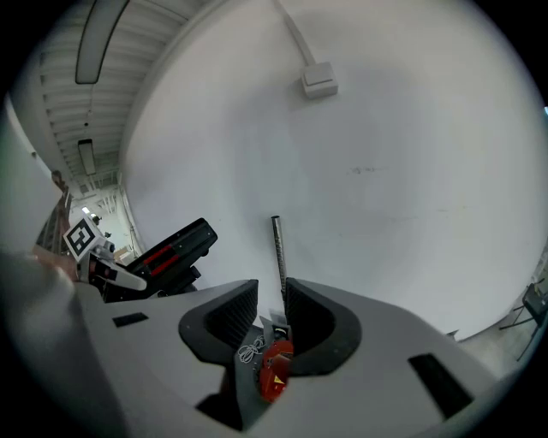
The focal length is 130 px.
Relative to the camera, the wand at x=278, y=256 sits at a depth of 484 mm.
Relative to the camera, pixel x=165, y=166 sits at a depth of 675 mm.
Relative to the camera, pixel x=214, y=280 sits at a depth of 849 mm.
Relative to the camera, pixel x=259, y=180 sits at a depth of 437 mm.
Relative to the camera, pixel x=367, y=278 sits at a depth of 384 mm.
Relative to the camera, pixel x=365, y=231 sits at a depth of 346 mm.
